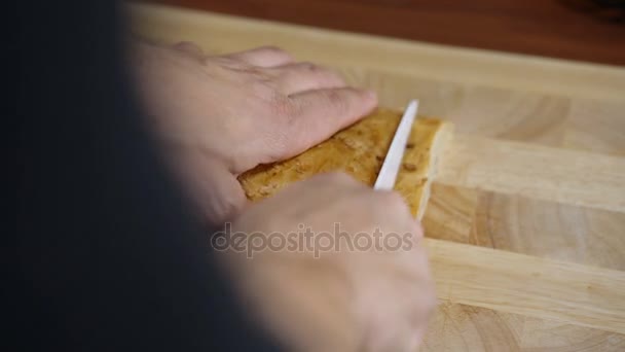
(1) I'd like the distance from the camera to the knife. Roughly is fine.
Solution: 36 inches
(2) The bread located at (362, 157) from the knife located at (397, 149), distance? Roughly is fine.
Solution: 1 inch
